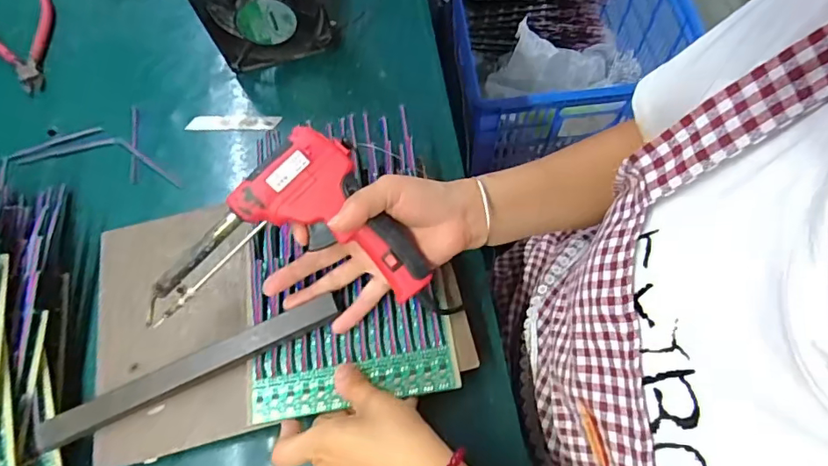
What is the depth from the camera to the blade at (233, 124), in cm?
55.7
